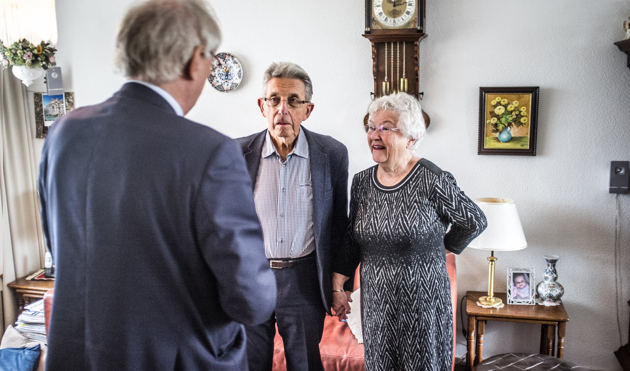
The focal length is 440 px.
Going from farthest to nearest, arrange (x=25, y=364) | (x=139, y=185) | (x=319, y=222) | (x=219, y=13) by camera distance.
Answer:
(x=219, y=13) → (x=25, y=364) → (x=319, y=222) → (x=139, y=185)

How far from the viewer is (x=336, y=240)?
71.2 inches

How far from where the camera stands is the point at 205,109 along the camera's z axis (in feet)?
9.58

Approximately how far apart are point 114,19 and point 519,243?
9.40ft

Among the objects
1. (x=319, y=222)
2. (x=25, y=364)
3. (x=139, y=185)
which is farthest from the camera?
(x=25, y=364)

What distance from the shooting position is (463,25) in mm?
2527

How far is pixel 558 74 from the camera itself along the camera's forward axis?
2453mm

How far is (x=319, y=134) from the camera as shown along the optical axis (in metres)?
1.83

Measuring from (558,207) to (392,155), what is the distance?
142 centimetres

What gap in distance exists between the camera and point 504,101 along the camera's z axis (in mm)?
2518

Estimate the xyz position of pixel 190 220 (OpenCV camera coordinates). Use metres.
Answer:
(-0.23, 0.06, 0.80)

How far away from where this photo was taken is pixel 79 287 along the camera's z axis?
82 cm

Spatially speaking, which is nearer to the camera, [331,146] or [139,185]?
[139,185]

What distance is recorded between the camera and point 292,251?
165 centimetres

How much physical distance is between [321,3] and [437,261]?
1.78 m

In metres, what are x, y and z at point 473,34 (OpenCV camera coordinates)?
(0.91, -0.86, 2.52)

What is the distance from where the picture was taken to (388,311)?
1654 mm

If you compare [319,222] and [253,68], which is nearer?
[319,222]

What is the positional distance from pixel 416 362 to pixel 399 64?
5.35 feet

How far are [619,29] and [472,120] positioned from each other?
0.86 m

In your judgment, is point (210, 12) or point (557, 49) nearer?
point (210, 12)

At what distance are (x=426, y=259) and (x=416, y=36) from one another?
136 centimetres

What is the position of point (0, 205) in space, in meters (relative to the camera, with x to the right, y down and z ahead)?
(-2.10, 0.13, 2.96)
